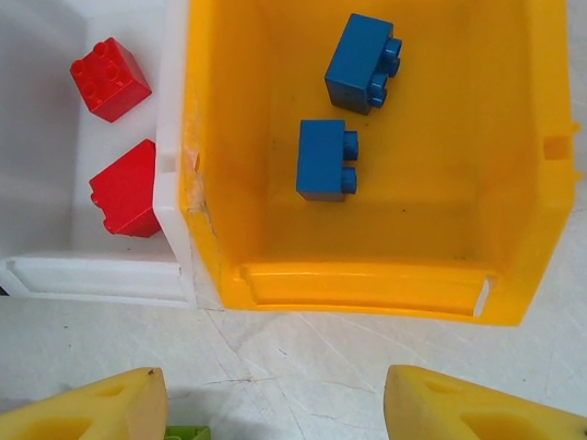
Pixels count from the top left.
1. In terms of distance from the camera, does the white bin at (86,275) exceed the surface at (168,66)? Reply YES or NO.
YES
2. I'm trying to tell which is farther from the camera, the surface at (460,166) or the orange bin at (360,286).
the surface at (460,166)
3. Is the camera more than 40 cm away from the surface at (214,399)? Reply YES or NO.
NO
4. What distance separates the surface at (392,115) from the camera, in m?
0.211 m
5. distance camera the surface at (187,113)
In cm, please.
15.0 cm
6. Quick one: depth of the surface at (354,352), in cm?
20.6 cm
